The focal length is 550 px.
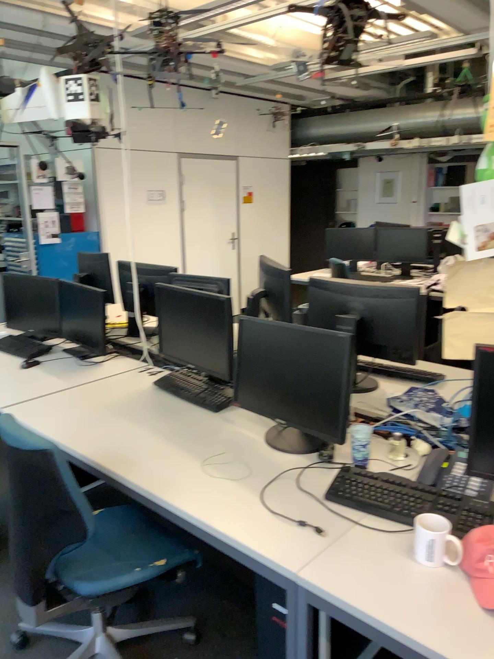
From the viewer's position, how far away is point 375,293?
2.49m

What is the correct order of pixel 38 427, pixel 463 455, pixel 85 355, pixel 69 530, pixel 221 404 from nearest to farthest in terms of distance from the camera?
pixel 69 530
pixel 463 455
pixel 38 427
pixel 221 404
pixel 85 355

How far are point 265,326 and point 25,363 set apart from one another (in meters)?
1.56

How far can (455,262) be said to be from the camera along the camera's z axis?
1560mm

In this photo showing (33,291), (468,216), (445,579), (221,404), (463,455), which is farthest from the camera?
(33,291)

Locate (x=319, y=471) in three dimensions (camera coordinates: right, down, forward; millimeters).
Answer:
(240, 487, 1794)

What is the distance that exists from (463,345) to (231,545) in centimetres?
85

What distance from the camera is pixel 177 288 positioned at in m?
2.43

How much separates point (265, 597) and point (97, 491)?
133cm

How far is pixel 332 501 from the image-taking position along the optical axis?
1594 millimetres

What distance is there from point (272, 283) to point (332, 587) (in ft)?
6.19

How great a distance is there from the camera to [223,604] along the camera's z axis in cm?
223

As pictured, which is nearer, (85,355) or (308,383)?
(308,383)

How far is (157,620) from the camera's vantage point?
6.71ft

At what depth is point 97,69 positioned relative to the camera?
2.56 meters

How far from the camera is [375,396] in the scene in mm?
2416

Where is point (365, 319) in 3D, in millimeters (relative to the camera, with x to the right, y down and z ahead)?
(538, -14, 2467)

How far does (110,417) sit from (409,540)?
1.29m

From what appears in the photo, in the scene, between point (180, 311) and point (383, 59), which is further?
point (180, 311)

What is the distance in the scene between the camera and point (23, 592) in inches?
67.4

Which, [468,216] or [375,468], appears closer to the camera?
[468,216]

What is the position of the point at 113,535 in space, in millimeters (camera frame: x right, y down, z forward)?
(-470, 754, 1937)

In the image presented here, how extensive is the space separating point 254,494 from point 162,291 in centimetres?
115
